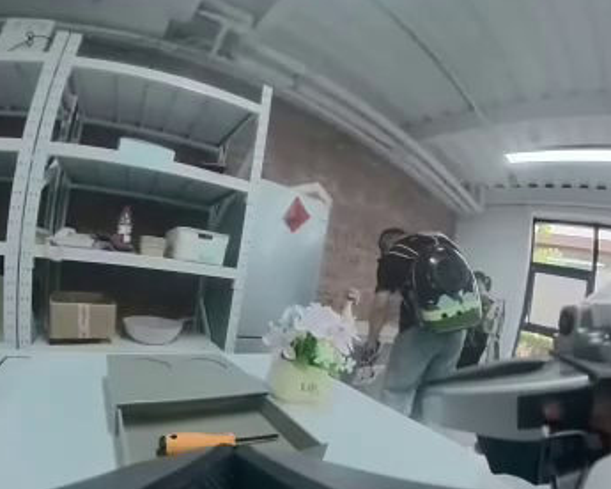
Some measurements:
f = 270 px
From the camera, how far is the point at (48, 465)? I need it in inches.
4.9

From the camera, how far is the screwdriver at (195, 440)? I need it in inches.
9.0

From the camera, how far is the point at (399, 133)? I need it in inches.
103.0

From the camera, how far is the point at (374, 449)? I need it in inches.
13.7

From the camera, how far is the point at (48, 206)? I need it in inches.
43.5

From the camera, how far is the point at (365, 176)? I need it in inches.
117.0

